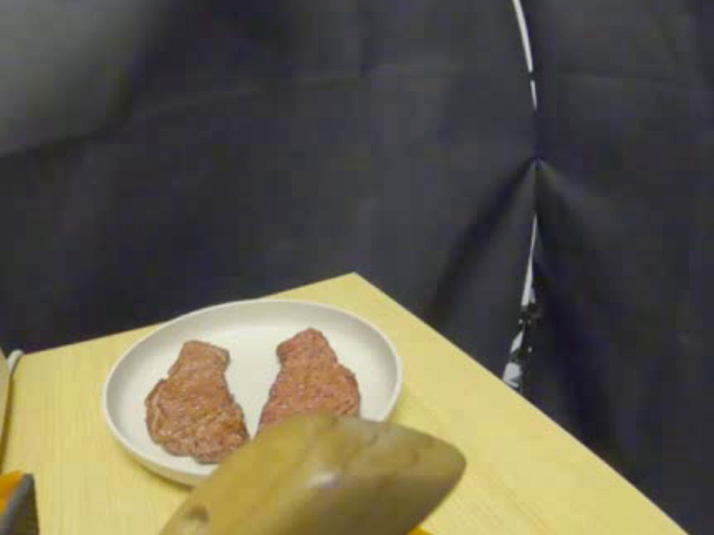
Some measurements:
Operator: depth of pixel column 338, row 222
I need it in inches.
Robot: about 25.4 in
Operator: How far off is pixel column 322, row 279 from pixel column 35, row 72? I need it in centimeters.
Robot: about 42.4 cm
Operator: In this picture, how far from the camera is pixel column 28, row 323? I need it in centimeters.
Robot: about 49.1 cm
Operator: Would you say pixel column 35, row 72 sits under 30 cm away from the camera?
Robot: no
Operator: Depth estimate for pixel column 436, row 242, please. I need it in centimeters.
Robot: about 72.8 cm
